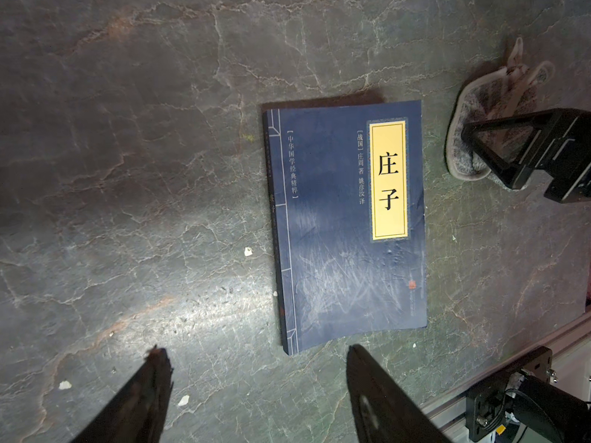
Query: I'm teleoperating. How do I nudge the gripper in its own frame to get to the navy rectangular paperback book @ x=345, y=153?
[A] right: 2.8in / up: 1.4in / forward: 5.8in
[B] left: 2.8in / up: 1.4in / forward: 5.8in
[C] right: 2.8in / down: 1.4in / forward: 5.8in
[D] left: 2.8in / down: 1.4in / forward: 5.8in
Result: A
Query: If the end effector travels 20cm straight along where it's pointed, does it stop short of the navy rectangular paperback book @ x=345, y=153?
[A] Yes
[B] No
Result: B
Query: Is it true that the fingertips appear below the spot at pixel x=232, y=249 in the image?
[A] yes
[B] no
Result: A
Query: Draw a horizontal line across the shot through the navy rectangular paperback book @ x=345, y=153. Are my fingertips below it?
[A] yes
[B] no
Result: A
